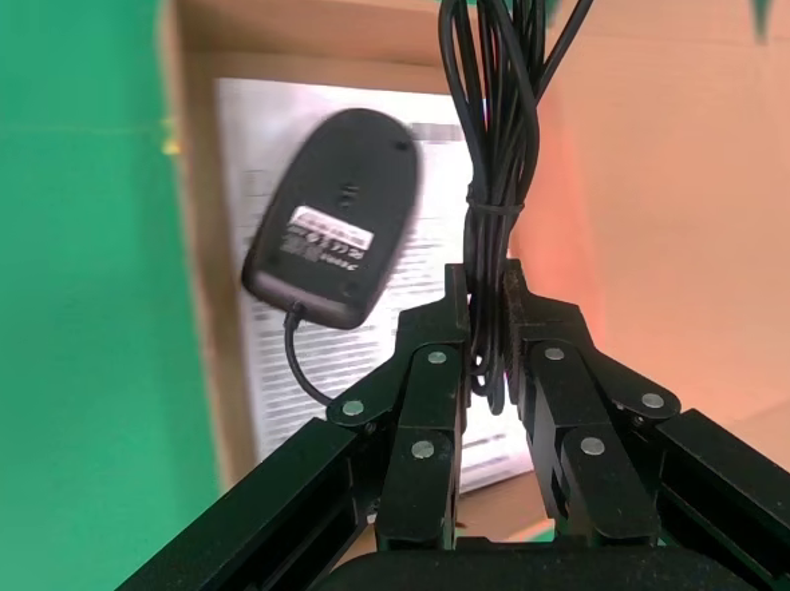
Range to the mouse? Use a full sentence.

The distance from the camera to the mouse is 25.8 centimetres.

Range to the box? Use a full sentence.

The distance from the camera to the box is 23.5 centimetres.

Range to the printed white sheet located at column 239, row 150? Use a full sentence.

The distance from the camera to the printed white sheet is 26.3 centimetres.

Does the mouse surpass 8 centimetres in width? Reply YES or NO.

NO

